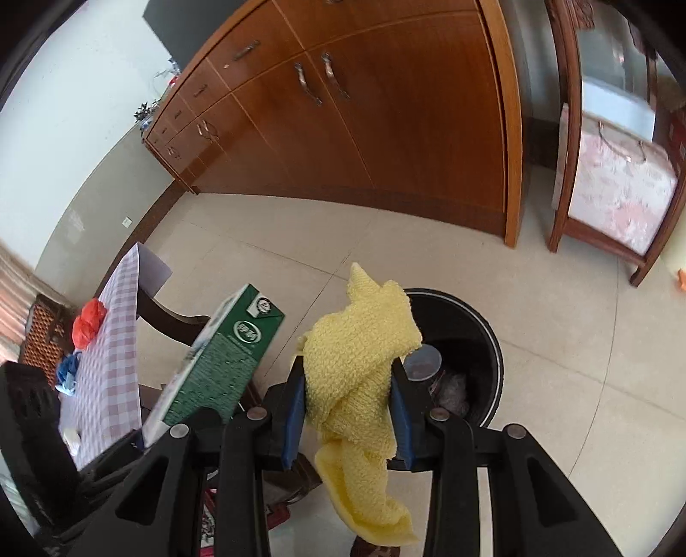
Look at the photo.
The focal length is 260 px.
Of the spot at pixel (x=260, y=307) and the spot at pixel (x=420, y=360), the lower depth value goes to the spot at pixel (x=260, y=307).
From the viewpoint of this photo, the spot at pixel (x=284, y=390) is 8.9 cm away.
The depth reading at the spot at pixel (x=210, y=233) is 132.5 cm.
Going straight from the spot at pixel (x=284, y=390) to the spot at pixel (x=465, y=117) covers 52.2 cm.
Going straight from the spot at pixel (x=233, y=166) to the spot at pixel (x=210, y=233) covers 42.4 cm.
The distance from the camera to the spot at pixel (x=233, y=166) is 109.4 cm.
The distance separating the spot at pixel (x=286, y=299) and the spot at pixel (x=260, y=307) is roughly 62.9 cm.
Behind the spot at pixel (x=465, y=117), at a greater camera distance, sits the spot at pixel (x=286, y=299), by 42.9 cm.
